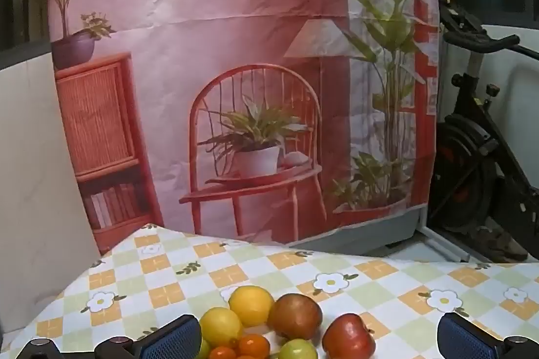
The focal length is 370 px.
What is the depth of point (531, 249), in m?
1.195
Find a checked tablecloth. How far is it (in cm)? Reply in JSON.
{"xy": [433, 281], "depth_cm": 57.1}
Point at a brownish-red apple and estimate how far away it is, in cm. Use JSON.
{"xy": [295, 316], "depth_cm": 44.5}
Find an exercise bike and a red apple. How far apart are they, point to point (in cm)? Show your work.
Exercise bike: pixel (531, 209), depth ~ 104.0 cm
Red apple: pixel (349, 340), depth ~ 40.0 cm
Gap across the image ~ 68.2 cm
Depth gap = 104.0 - 40.0 = 64.0 cm
Total distance = sqrt(gap across the image**2 + depth gap**2) = sqrt(68.2**2 + 64.0**2) = 93.5 cm
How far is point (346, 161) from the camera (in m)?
1.220
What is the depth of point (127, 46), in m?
0.741
